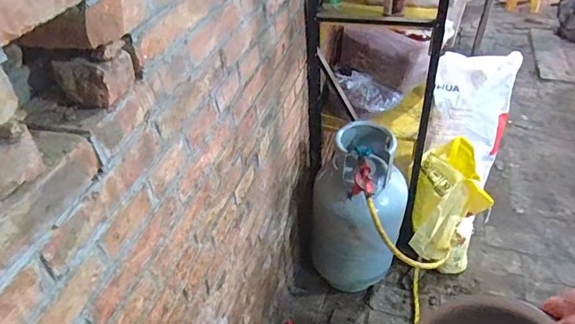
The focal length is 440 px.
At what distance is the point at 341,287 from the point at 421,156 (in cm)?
59.7

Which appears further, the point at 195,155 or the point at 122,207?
the point at 195,155

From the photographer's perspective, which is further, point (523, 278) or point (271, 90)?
point (523, 278)

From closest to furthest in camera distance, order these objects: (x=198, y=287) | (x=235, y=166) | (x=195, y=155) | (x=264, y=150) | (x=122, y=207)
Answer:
(x=122, y=207) → (x=195, y=155) → (x=198, y=287) → (x=235, y=166) → (x=264, y=150)

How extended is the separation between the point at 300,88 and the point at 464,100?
685 millimetres

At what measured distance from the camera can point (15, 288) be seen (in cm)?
44.4

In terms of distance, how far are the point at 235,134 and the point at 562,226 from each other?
1.66 metres

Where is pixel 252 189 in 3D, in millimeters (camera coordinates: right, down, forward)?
(-89, 69, 1112)

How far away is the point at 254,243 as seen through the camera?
47.39 inches

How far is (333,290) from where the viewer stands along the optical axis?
174.7 cm

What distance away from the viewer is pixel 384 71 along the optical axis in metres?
1.68

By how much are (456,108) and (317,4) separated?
71.5 cm

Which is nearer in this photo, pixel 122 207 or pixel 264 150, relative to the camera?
pixel 122 207

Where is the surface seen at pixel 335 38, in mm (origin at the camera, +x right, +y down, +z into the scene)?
(175, -453, 1622)

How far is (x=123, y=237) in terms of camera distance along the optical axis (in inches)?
24.00

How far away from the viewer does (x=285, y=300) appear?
5.510 feet

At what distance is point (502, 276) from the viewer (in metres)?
1.75

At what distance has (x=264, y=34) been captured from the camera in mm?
1055

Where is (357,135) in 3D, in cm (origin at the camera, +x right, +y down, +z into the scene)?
(22.4, -8.6, 141.9)

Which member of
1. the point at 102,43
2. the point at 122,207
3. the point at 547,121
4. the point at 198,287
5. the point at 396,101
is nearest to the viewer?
the point at 102,43

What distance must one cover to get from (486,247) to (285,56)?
1.24m

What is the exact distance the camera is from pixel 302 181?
1652mm

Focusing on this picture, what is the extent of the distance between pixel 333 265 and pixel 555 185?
1.21 m
